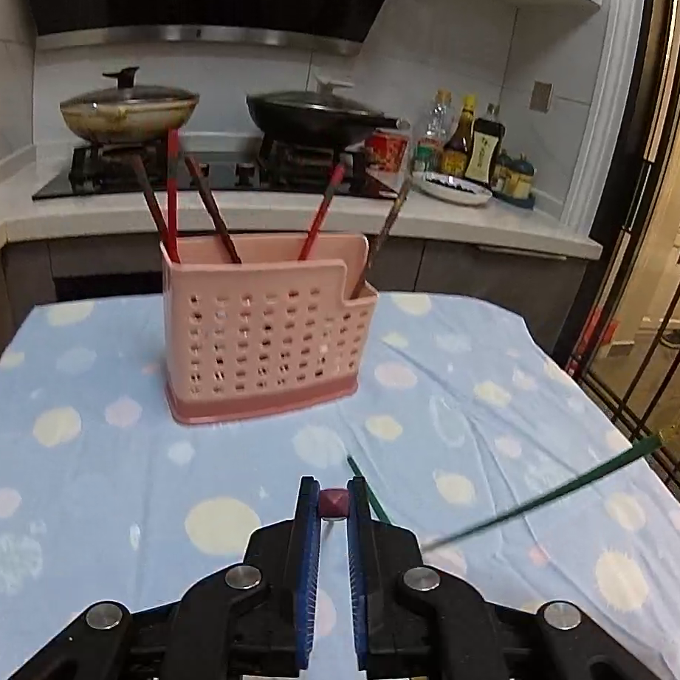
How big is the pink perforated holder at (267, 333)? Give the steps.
Real size ≈ 15.8 cm
Opposite edges: (268, 234), (274, 412)
Apparent size = √((274 − 268)² + (412 − 234)²) = 178 px
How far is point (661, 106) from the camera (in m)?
0.788
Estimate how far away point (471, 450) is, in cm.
40.9
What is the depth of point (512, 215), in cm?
103.3
